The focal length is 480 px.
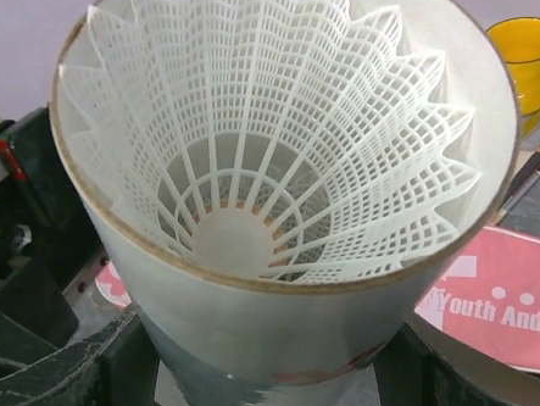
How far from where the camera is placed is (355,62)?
100mm

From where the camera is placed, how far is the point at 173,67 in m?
0.103

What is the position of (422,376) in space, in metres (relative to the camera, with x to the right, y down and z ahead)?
(0.031, 0.035, 0.094)

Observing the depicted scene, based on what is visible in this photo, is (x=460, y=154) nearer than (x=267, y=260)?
Yes

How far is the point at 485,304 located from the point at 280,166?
37.7cm

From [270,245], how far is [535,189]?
1.588 feet

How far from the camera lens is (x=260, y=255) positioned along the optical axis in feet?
0.468

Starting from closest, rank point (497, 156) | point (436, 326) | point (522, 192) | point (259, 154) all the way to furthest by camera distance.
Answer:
point (497, 156) < point (259, 154) < point (436, 326) < point (522, 192)

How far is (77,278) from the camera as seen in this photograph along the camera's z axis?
246 millimetres

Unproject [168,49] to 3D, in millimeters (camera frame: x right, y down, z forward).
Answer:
(-21, -31, 101)

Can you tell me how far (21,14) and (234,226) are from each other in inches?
25.78

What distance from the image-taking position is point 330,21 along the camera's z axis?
9.7cm

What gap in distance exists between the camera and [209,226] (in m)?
0.137

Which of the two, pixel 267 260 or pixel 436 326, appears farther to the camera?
pixel 436 326

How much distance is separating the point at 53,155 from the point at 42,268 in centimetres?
5.1

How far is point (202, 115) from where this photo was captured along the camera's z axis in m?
0.114

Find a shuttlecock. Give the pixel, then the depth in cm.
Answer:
(255, 188), 13.6 cm

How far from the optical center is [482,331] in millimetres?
421
